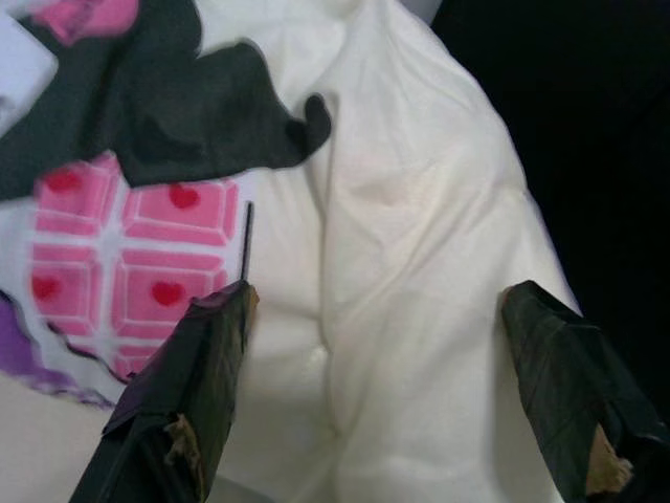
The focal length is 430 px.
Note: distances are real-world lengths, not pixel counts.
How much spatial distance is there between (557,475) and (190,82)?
0.437 feet

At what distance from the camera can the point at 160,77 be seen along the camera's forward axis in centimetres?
12.6

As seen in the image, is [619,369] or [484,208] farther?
[484,208]

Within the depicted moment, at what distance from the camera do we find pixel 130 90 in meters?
0.12

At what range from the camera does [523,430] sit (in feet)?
0.31

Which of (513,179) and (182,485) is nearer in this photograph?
(182,485)

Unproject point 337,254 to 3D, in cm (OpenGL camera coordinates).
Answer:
(0.1, -0.2, -11.6)

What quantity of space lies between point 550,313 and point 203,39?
0.13 m

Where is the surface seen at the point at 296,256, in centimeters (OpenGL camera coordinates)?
(-1.0, -0.3, -11.9)

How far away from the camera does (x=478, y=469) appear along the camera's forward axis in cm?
9.8

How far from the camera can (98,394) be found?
0.12m

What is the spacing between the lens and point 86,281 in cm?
10.8

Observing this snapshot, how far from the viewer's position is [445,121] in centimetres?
12.6

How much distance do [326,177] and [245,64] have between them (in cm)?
4.8

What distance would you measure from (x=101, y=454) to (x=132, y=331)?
5.2 cm

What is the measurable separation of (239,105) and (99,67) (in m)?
0.04

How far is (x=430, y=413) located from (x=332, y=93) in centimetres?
9.4

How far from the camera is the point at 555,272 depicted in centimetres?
11.8

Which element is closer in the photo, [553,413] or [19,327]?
[553,413]

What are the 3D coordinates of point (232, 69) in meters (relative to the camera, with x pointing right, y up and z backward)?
(-0.031, 0.055, -0.132)

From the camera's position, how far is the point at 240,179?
0.399 feet
